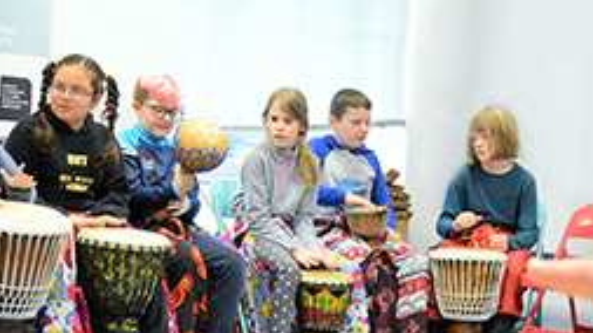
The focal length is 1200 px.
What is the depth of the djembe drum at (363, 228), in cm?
546.9
